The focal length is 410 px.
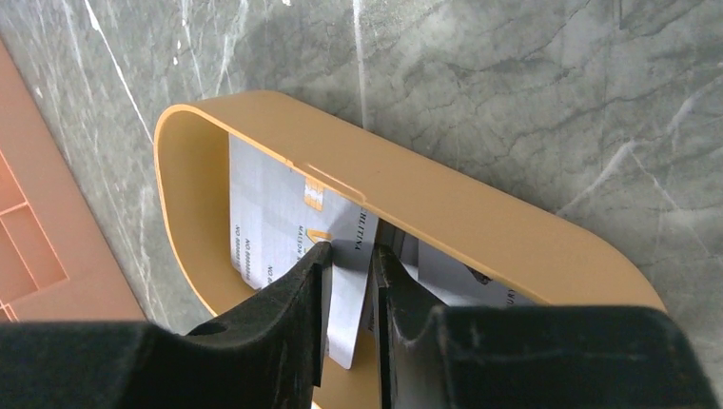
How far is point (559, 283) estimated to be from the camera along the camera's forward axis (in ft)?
0.292

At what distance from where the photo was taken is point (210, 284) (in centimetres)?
19.7

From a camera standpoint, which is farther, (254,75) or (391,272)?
(254,75)

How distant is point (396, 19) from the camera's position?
0.128 meters

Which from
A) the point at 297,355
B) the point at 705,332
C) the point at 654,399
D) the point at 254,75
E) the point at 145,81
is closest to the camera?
the point at 654,399

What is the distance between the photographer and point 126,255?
1.292 ft

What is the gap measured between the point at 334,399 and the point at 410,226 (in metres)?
0.104

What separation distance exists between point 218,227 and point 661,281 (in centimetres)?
17.5

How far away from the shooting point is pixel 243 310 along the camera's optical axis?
0.088m

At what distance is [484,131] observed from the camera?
0.122 m

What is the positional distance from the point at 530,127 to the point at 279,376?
0.091 metres

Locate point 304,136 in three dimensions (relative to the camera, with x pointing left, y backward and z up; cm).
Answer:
(1.8, -13.0, 2.1)

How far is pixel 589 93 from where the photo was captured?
0.333ft

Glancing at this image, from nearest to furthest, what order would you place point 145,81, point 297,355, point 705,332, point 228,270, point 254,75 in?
point 297,355, point 705,332, point 254,75, point 228,270, point 145,81

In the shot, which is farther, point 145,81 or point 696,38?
point 145,81

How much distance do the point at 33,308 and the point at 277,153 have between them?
15.08 inches

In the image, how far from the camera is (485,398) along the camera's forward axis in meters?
0.029

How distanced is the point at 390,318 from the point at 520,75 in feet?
0.242

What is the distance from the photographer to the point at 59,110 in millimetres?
364

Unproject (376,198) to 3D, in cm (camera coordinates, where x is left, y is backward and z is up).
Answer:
(-0.4, -10.5, 0.2)

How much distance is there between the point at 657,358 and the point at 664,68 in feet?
0.281

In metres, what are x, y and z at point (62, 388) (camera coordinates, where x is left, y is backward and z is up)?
(0.022, -0.031, -0.014)

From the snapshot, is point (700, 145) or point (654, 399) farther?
point (700, 145)
